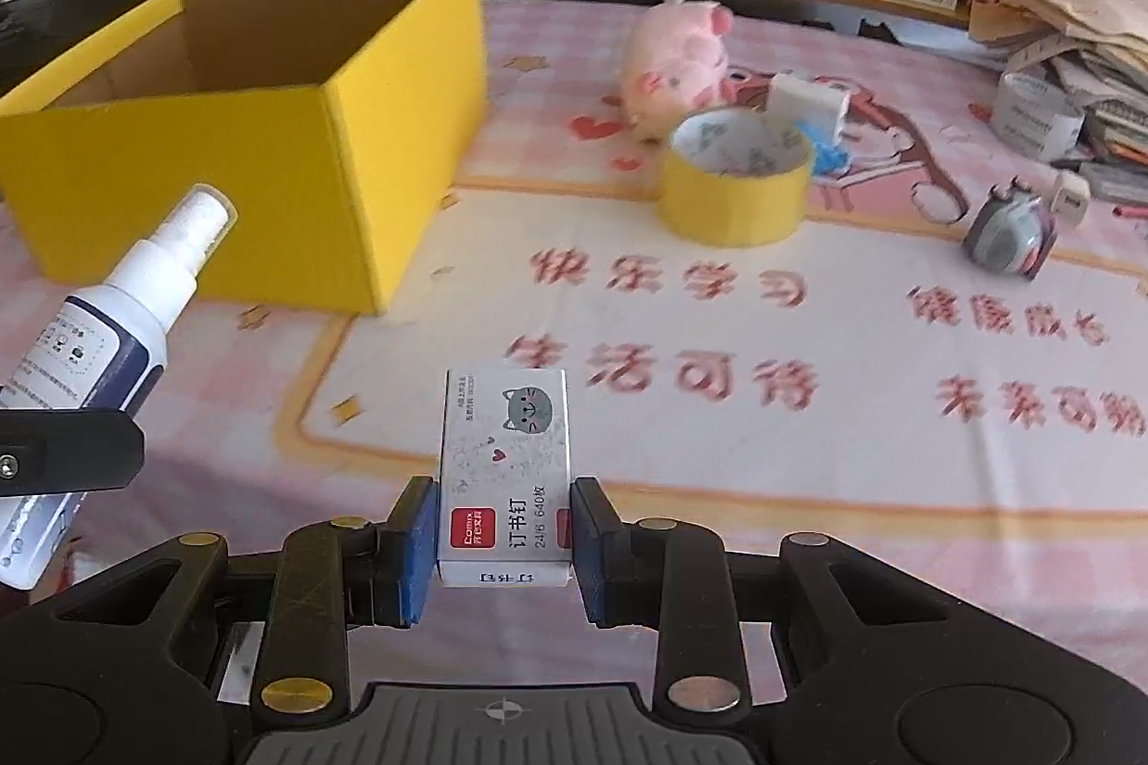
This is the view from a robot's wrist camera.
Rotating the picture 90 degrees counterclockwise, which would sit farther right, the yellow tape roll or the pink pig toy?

the yellow tape roll

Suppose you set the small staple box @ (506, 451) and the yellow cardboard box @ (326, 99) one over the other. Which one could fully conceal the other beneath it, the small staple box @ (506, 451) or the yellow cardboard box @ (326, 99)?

the yellow cardboard box

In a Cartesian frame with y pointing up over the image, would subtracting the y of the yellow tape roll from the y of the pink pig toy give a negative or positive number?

positive

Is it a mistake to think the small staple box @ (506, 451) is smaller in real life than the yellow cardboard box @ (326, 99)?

no

